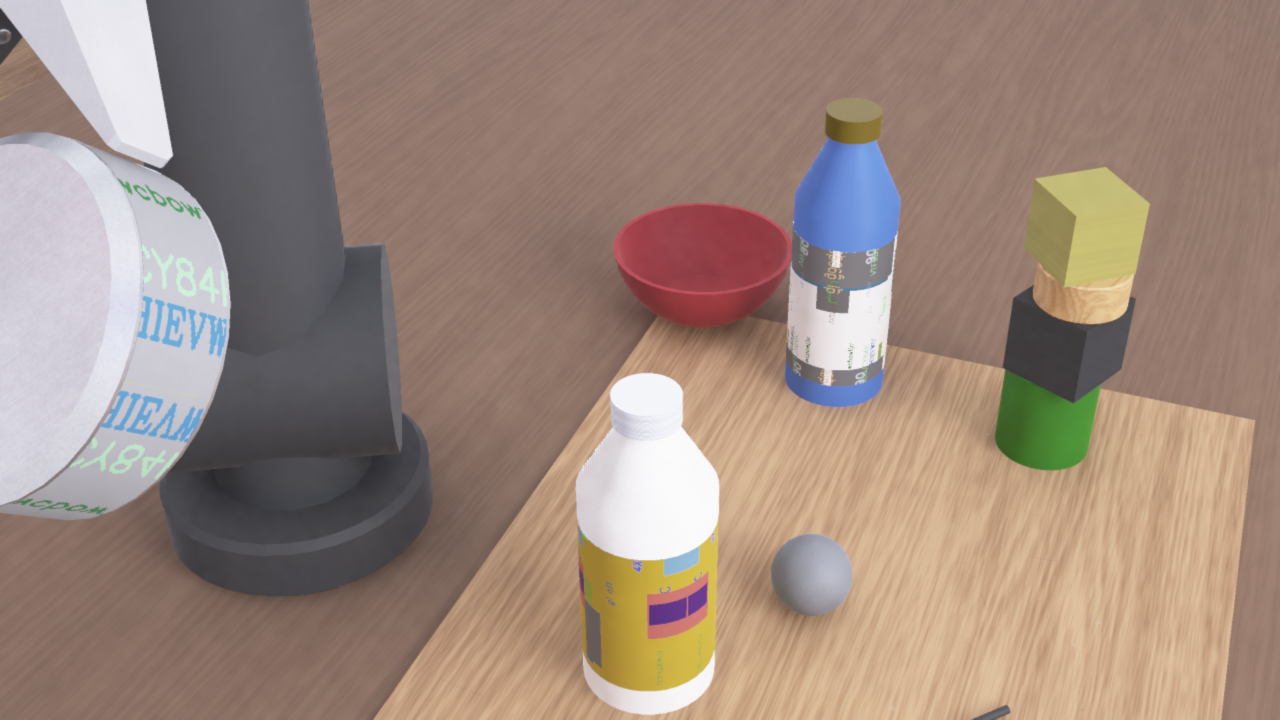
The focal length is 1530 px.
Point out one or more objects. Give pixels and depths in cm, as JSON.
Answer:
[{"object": "cube", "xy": [1063, 348], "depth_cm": 79.3}, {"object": "bottle", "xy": [647, 554], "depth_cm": 64.5}]

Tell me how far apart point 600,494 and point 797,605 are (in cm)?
14.3

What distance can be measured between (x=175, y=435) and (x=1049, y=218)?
1.776 feet

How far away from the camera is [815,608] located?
0.734 metres

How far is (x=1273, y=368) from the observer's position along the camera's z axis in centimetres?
92.6

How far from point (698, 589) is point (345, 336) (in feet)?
0.670

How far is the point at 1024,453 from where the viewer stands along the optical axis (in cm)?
84.2

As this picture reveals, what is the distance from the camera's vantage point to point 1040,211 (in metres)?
0.780

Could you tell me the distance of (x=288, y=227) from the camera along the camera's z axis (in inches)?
26.85

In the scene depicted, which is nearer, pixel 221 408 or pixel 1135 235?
pixel 221 408

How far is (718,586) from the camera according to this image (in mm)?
770

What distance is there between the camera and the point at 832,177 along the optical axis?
822mm

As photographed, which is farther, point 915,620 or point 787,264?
point 787,264

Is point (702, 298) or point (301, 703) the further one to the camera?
point (702, 298)

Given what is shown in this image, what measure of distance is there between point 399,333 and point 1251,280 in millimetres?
556

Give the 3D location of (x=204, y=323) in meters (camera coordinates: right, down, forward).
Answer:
(-0.095, -0.008, 0.335)

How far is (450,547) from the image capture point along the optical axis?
800 mm

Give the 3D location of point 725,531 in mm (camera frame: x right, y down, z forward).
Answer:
(45, 90, 804)
